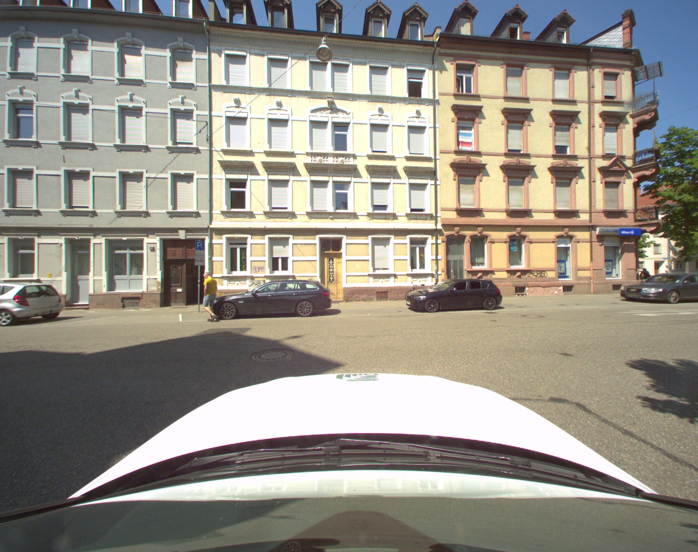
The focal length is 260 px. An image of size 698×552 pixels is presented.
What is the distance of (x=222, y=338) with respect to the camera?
656cm

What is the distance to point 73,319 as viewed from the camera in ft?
35.8

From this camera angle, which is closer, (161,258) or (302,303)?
(302,303)

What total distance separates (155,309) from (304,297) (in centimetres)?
950

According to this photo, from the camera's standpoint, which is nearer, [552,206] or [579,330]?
[579,330]

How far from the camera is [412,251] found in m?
16.7

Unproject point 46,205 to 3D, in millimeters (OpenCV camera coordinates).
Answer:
(-16266, -3606, 13835)

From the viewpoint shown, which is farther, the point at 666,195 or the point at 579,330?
the point at 666,195

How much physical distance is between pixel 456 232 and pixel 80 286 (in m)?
21.6

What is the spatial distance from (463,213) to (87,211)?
838 inches

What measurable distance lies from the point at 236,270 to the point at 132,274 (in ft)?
18.1

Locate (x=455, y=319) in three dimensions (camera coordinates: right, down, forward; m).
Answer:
(3.52, 1.54, 9.01)

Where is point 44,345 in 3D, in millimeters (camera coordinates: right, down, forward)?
(-7473, 1699, 6313)

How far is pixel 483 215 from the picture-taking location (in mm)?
16517

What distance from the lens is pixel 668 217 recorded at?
760 inches

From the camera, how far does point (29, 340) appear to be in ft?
23.2

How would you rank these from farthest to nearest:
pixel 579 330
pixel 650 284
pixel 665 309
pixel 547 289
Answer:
pixel 547 289
pixel 650 284
pixel 665 309
pixel 579 330

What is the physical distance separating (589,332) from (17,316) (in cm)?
1860

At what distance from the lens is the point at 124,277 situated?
47.2 ft

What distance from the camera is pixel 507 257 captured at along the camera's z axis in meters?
16.6

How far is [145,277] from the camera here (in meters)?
14.3

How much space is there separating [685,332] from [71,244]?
81.2 feet

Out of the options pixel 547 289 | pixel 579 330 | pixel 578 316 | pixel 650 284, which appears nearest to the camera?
pixel 579 330
